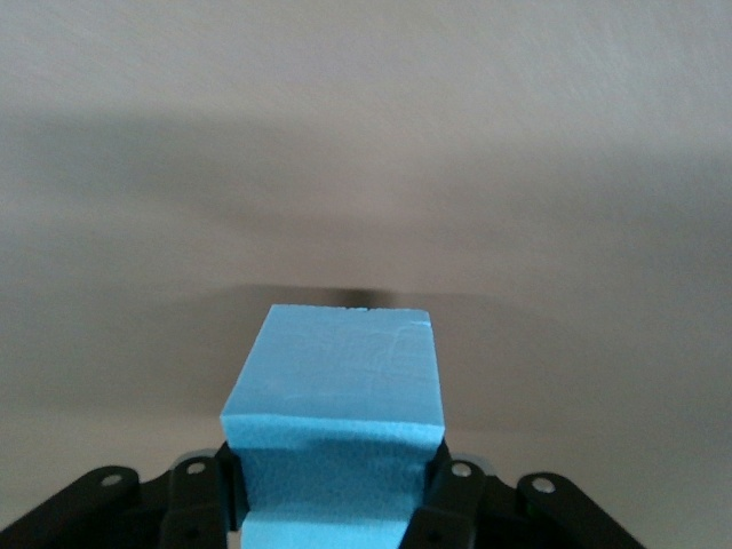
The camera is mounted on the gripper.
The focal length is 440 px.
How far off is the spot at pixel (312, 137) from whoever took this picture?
roughly 17.1 centimetres

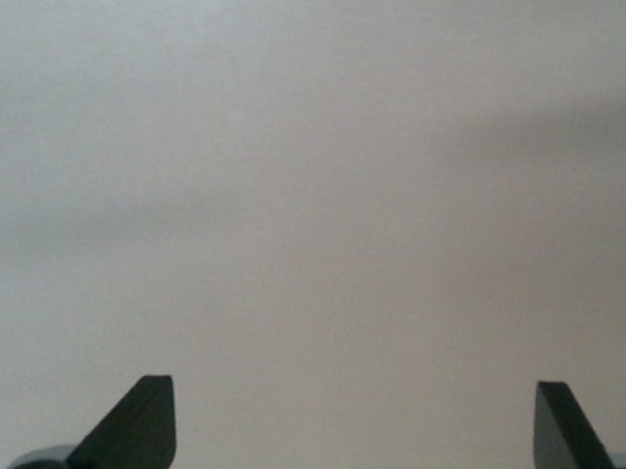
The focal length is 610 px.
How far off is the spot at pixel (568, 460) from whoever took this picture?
roughly 11.8 centimetres

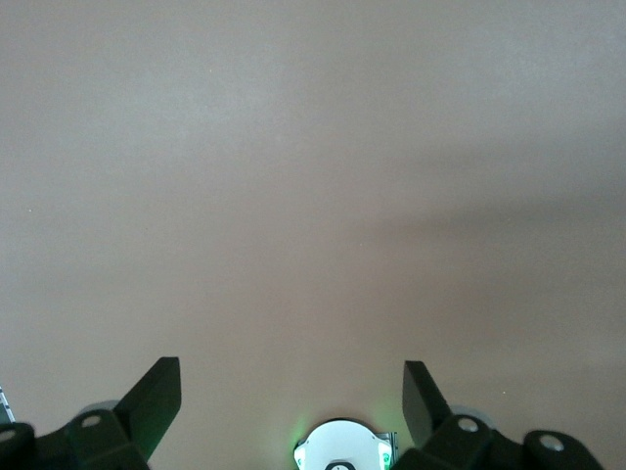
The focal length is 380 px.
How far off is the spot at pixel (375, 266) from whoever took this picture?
roughly 62.6 centimetres

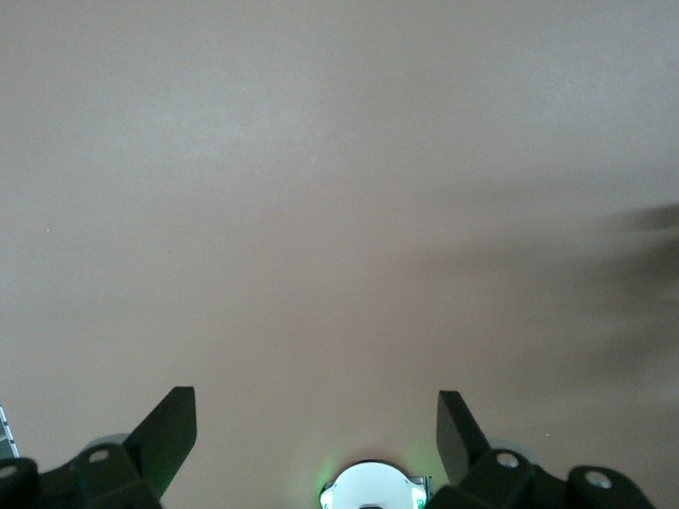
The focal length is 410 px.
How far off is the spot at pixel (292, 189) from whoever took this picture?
roughly 60.8 centimetres

